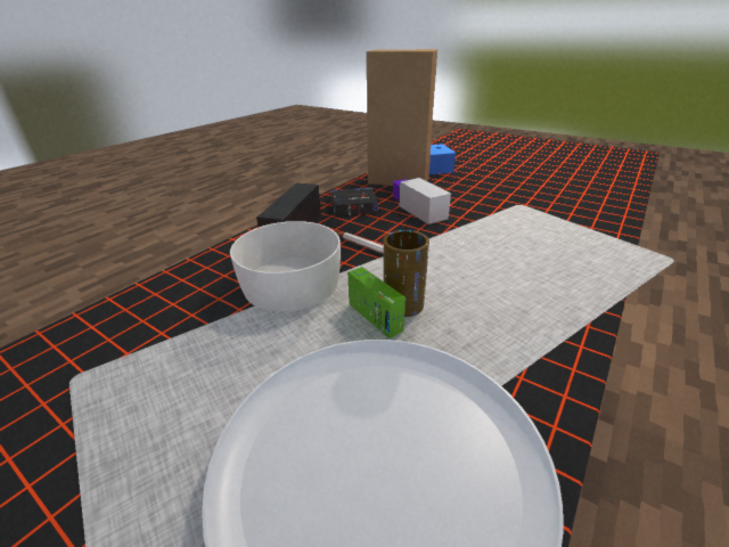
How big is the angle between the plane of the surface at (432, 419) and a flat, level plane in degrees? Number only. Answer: 0
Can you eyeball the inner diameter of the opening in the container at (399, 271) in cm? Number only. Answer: 4.0
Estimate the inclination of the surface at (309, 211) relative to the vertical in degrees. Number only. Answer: 0
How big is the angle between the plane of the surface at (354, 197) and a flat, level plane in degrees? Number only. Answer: 1
